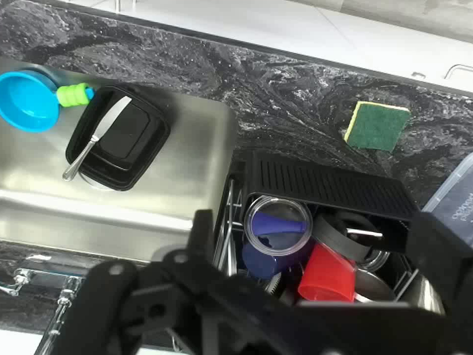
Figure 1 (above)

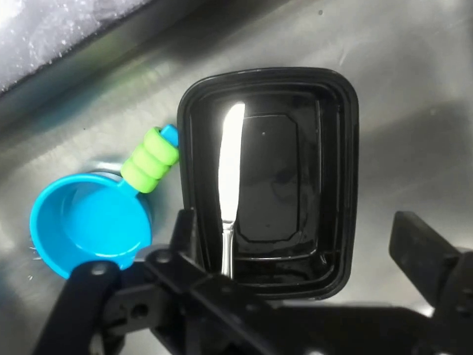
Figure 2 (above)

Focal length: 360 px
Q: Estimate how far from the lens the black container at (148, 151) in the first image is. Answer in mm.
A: ~745 mm
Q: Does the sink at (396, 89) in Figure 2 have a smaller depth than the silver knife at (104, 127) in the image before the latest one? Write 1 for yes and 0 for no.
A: 1
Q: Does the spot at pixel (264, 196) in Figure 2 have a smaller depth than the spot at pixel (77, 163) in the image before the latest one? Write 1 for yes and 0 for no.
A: 1
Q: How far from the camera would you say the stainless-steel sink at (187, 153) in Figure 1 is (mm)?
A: ~782 mm
